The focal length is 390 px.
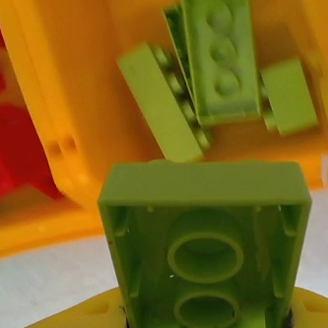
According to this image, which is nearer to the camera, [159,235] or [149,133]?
[159,235]

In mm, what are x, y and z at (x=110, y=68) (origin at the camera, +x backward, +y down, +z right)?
(-215, -52, -28)

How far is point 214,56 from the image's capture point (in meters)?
0.19

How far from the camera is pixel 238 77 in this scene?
0.604 feet

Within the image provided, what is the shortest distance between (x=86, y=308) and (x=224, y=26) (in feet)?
0.47

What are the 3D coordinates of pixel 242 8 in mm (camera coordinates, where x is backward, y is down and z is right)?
(-177, -73, 37)

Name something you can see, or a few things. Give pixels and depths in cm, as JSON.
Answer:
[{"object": "lime green brick", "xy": [206, 262], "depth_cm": 7.3}]

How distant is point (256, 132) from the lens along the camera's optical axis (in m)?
0.22

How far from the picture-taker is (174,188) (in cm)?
6.5

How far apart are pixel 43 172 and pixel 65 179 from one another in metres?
0.06

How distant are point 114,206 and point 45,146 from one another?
118 mm

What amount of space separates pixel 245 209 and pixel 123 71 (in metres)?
0.15

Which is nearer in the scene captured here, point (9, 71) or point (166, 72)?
point (166, 72)

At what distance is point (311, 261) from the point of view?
0.23 meters

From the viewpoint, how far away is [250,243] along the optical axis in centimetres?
7.1

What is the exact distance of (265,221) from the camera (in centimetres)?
6.8

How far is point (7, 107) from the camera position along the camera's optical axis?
246 mm

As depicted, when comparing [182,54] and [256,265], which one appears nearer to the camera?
[256,265]
